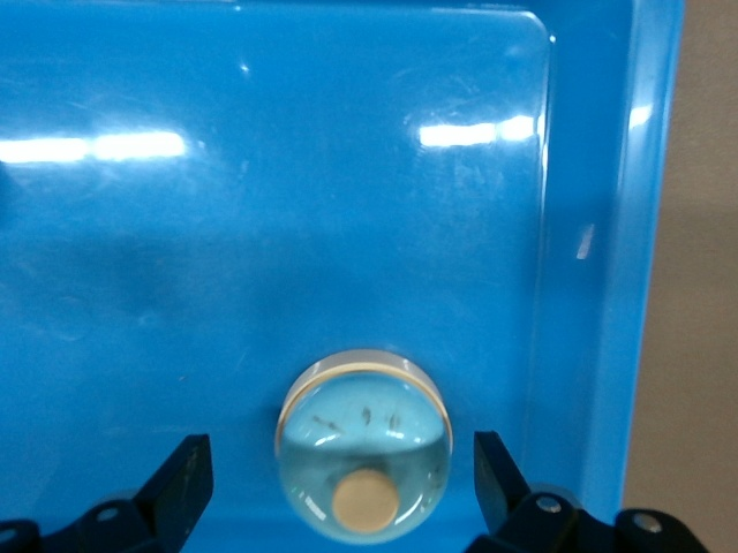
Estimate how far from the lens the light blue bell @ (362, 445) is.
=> I'd estimate 5.4in.
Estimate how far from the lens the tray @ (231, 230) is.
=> I'd estimate 6.2in.
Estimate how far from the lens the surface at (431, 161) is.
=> I'd estimate 6.1in.
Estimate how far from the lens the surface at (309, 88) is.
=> I'd estimate 5.9in.
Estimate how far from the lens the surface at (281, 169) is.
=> I'd estimate 6.1in.
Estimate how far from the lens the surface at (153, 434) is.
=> I'd estimate 6.8in.
